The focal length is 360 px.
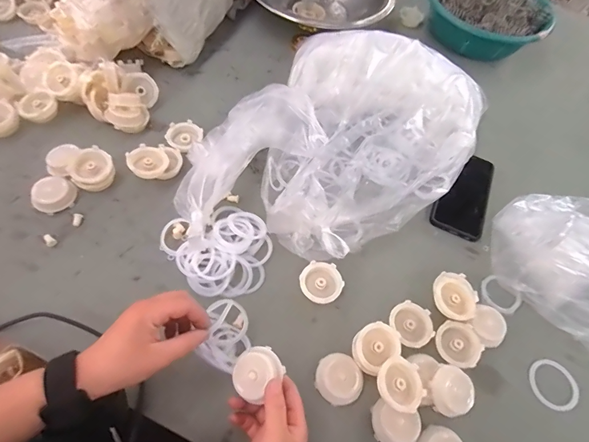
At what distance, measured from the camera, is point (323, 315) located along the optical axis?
46.6 centimetres

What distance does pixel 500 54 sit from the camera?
29.30 inches

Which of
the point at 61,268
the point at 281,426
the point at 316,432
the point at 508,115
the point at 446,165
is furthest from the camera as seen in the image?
the point at 508,115

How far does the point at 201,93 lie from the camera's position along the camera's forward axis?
0.635m

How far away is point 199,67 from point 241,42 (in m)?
0.113

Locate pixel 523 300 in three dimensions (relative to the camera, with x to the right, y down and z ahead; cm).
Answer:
(31.3, 10.8, 49.7)

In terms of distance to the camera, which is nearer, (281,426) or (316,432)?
(281,426)

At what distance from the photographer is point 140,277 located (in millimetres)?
461

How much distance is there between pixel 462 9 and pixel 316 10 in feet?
0.967

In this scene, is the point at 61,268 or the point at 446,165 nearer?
the point at 61,268

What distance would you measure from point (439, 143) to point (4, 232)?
0.597m

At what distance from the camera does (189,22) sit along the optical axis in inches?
24.61

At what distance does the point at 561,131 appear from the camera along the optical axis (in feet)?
2.355

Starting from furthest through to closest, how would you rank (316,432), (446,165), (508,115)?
(508,115), (446,165), (316,432)

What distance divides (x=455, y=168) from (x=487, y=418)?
1.089ft

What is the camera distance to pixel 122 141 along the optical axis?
56.3 cm

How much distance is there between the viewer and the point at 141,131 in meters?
0.576

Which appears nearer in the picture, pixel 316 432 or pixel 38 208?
pixel 316 432

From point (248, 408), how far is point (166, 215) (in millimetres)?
269

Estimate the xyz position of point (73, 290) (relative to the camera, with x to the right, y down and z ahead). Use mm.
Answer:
(-270, 85, 443)

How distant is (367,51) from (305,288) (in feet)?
1.213

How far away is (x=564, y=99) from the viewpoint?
29.95 inches

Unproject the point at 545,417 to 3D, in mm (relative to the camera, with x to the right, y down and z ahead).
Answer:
(297, 232, 429)
